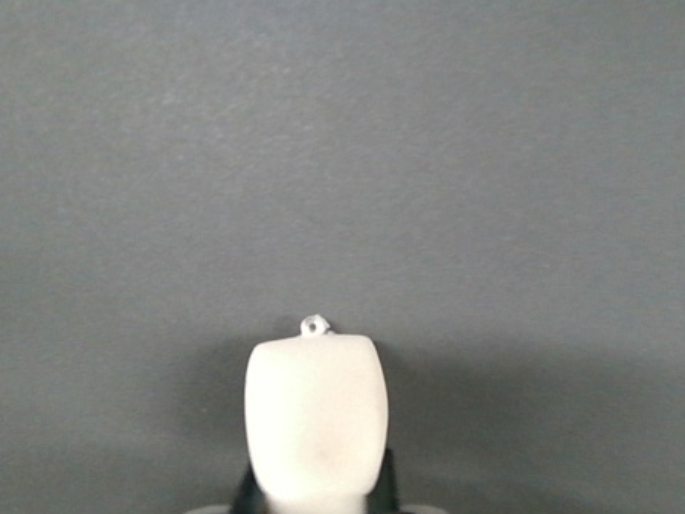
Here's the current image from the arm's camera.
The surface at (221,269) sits 16.1 centimeters from the camera.
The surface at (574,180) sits 15.9 centimeters from the camera.
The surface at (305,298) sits 16.1 centimeters from the camera.
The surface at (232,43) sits 16.0 centimeters from the camera.
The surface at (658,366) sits 16.0 centimeters from the camera.
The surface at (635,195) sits 15.9 centimeters from the camera.
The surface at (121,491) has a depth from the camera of 16.3 centimeters.
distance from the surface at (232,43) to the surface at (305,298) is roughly 7.0 centimeters
